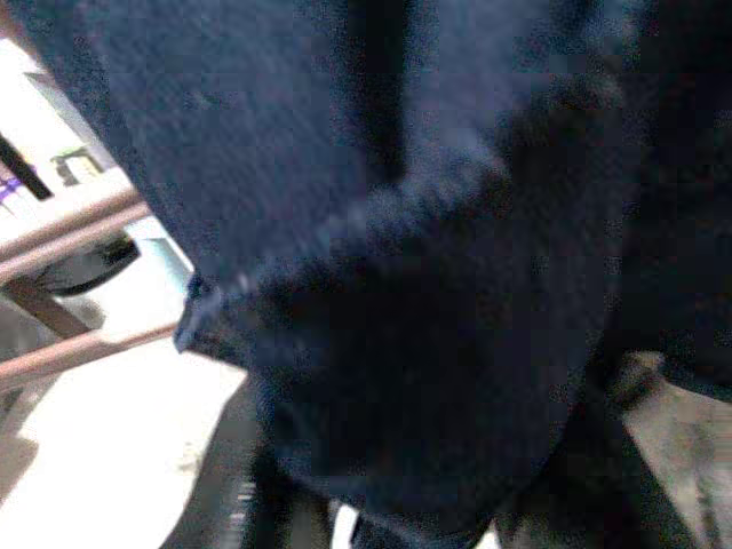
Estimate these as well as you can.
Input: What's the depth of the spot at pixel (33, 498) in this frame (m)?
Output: The depth of the spot at pixel (33, 498) is 0.760 meters.
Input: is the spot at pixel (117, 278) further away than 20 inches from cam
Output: yep
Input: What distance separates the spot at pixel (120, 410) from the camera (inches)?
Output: The range from the camera to the spot at pixel (120, 410) is 32.3 inches.
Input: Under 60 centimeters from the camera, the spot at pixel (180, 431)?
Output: nope
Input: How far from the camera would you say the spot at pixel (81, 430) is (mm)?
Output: The spot at pixel (81, 430) has a depth from the camera of 810 millimeters.
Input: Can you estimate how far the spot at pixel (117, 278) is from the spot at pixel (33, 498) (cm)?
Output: Measured in 3D, the distance from the spot at pixel (33, 498) to the spot at pixel (117, 278) is 42.1 centimeters.
